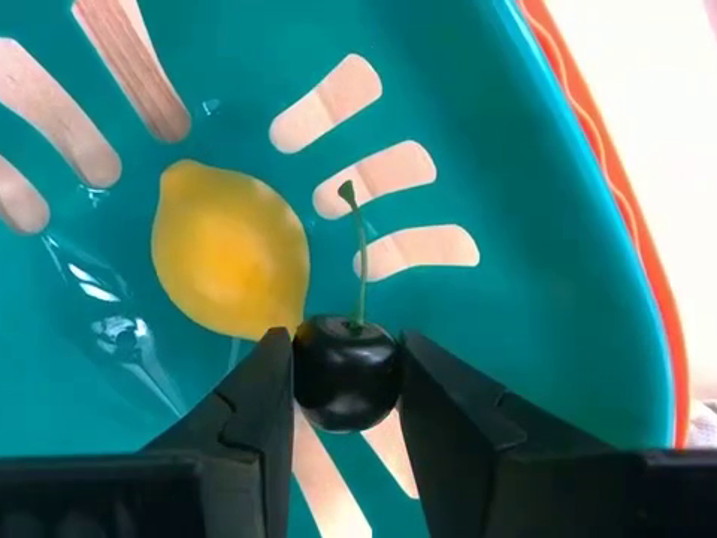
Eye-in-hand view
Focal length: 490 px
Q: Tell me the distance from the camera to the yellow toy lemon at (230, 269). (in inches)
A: Around 6.2 in.
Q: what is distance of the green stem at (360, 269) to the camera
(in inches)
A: Around 6.7 in.
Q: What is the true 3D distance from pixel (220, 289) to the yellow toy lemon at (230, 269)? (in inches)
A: Around 0.3 in.
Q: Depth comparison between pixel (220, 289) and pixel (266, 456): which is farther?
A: Pixel (220, 289).
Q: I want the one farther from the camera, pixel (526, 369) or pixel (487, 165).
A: Pixel (526, 369).
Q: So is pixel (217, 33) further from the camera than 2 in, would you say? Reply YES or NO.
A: YES.
